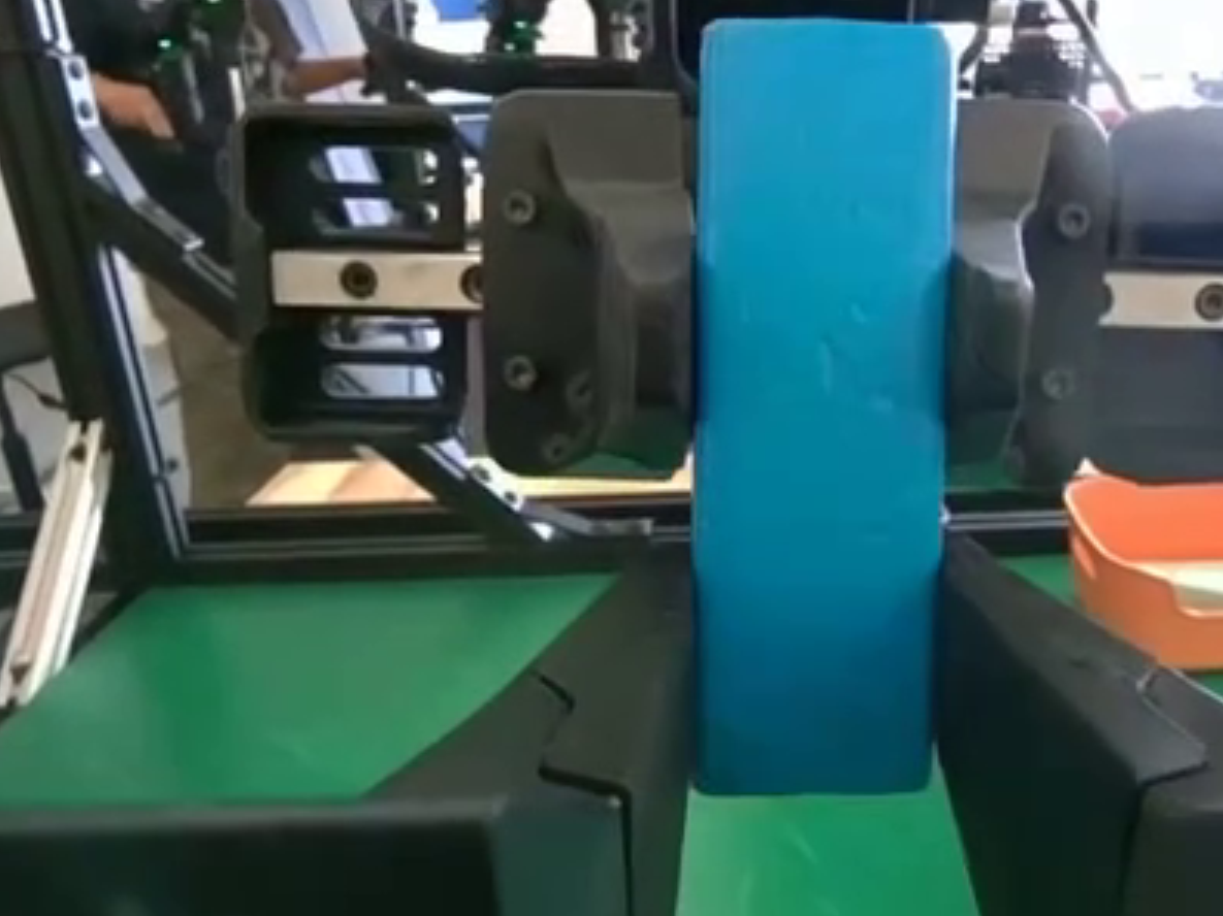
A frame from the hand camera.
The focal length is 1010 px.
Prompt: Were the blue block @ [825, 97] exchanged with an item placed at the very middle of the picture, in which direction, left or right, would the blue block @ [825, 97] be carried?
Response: Left

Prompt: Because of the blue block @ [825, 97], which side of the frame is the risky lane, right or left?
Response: Right

